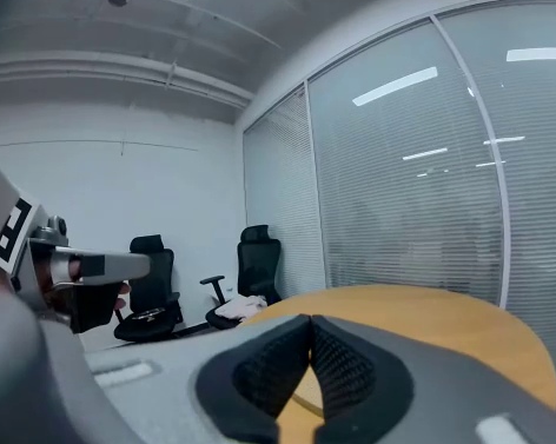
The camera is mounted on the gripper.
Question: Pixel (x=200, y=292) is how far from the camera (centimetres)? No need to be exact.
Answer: Roughly 195 centimetres.

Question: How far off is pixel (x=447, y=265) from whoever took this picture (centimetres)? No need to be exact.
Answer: Roughly 62 centimetres.

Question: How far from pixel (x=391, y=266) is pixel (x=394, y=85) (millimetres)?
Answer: Roughly 1114 millimetres.

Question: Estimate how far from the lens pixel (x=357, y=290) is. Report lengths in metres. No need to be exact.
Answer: Roughly 0.85 metres.

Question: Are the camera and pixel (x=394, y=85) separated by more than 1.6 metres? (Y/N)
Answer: N.

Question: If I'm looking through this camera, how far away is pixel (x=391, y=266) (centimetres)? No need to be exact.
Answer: Roughly 86 centimetres.

